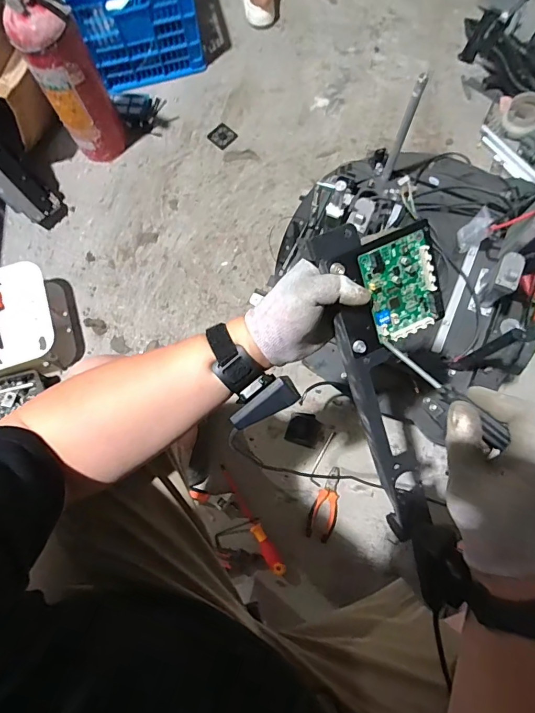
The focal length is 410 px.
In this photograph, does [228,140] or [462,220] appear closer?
[462,220]

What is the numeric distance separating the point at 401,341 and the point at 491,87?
0.848 meters

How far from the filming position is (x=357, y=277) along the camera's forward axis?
372 mm

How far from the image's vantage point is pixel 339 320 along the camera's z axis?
390mm

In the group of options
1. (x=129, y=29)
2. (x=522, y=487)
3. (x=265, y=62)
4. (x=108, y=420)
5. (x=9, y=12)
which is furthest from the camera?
(x=265, y=62)

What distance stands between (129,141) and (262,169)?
1.269 ft

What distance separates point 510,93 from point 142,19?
0.992 metres

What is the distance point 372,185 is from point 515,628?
0.841m

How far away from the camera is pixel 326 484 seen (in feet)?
2.984

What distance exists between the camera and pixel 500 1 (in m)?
1.202

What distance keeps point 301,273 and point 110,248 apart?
0.861 m

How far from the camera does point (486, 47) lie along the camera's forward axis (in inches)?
44.93

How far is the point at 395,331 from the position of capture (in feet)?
1.295

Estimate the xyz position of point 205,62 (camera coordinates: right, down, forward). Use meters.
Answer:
(-0.181, -0.866, 1.216)

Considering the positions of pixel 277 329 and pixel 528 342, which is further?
pixel 528 342

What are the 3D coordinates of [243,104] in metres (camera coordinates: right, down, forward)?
(-0.070, -0.726, 1.190)

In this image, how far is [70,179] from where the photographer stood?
3.725 ft

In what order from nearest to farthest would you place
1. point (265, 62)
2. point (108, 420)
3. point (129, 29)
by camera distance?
point (108, 420) < point (129, 29) < point (265, 62)

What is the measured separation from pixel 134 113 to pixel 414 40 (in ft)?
2.826

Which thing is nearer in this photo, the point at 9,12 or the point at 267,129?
the point at 9,12

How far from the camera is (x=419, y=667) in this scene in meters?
0.423

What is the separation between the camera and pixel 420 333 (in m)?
0.836

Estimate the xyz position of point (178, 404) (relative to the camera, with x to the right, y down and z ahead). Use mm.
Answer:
(-81, 43, 374)
